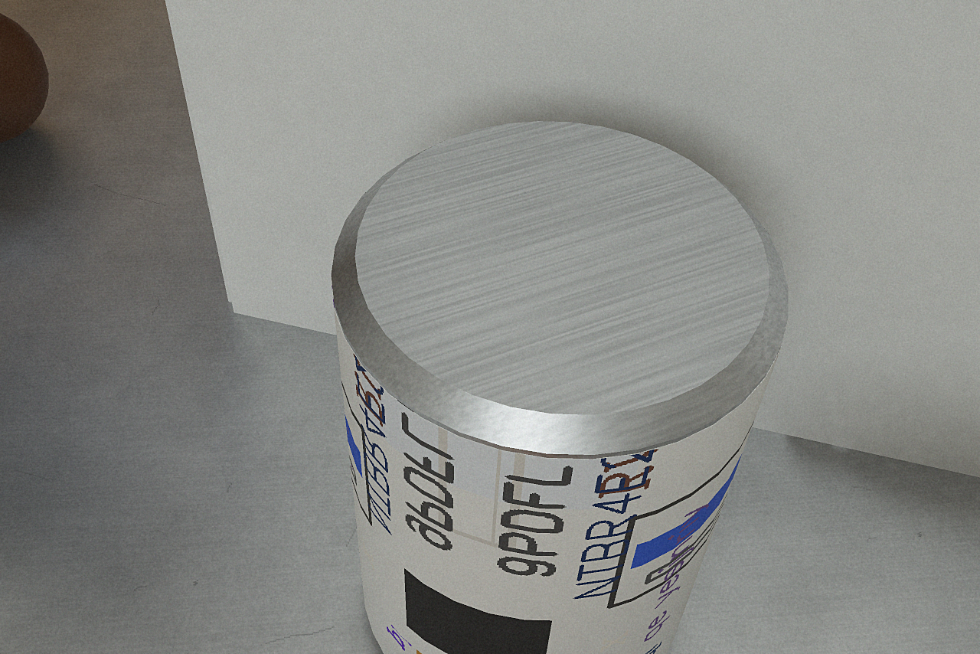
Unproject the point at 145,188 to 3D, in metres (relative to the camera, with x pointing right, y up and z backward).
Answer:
(-0.109, 0.044, -0.342)

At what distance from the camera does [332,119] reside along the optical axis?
24.7 cm

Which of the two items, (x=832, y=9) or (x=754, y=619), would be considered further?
(x=754, y=619)

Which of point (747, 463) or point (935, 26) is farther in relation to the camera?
point (747, 463)

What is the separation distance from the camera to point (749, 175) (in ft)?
0.753

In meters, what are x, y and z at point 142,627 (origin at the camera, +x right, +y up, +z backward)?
(-0.079, -0.068, -0.245)

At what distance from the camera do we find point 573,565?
0.576 feet

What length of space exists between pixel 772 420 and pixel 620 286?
0.132m

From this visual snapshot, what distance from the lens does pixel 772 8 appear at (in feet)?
0.658

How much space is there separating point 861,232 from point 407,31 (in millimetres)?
106

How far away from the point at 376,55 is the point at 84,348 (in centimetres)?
12.7

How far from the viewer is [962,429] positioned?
269 millimetres

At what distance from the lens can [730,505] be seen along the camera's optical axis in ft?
0.894

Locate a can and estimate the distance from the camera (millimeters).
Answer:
[547, 386], 155 millimeters

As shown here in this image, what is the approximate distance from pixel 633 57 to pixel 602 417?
0.304ft

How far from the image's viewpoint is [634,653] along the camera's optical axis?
0.698ft

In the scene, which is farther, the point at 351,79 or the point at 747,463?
the point at 747,463

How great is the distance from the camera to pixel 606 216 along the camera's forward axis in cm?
17.9
